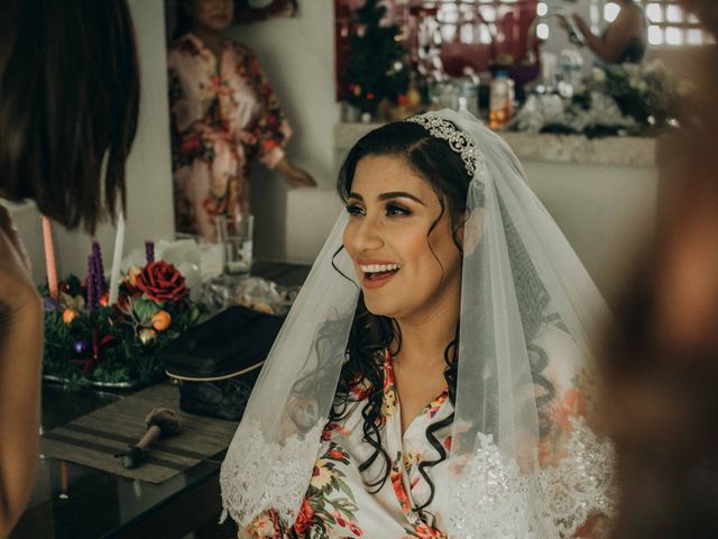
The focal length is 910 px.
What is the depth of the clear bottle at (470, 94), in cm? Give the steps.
Opposite edges: (470, 66), (467, 111)
Actual size across the view: about 21.8 cm
Size in the image = sqrt((470 - 467)^2 + (111 - 66)^2) = 45 px
Depth = focal length * actual size / size in the image = 910 * 21.8 / 45 = 440.8 cm
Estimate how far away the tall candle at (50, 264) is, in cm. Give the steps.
Opposite edges: (46, 217), (54, 301)
Actual size across the view: about 19.7 cm
Size in the image = sqrt((54 - 46)^2 + (301 - 217)^2) = 84 px
Depth = focal length * actual size / size in the image = 910 * 19.7 / 84 = 213.4 cm
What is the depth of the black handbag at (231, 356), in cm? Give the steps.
Opposite edges: (238, 305), (190, 413)
Actual size across the view: about 23.2 cm
Size in the image = sqrt((238 - 190)^2 + (413 - 305)^2) = 118 px
Depth = focal length * actual size / size in the image = 910 * 23.2 / 118 = 178.9 cm
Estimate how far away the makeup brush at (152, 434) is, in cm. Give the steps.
Opposite edges: (120, 460), (175, 413)
Actual size across the view: about 13.6 cm
Size in the image = sqrt((175 - 120)^2 + (460 - 413)^2) = 72 px
Depth = focal length * actual size / size in the image = 910 * 13.6 / 72 = 171.9 cm
